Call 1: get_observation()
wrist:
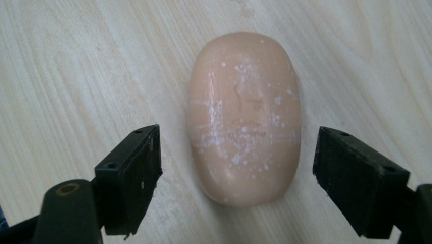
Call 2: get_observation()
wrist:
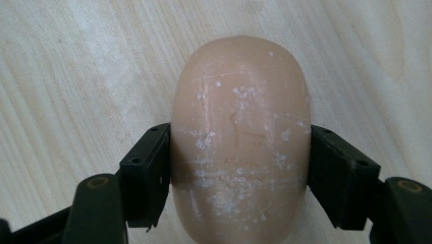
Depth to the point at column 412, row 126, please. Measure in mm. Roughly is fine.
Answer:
Estimated at 107 mm.
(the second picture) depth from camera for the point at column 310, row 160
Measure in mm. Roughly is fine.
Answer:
It's 84 mm away.
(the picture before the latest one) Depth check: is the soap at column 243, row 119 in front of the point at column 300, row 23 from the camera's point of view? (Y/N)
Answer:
Y
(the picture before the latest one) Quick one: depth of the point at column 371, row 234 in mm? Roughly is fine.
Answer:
67 mm or so.
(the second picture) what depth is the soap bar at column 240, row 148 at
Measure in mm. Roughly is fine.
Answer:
Approximately 71 mm.
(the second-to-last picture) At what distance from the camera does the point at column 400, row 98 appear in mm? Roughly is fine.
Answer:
About 129 mm.
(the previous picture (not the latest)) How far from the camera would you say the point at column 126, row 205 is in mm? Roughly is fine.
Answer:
I'd estimate 66 mm.
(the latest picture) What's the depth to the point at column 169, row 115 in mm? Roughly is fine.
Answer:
Somewhere near 109 mm.
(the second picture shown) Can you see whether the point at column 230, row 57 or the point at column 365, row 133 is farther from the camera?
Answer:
The farther one is the point at column 365, row 133.
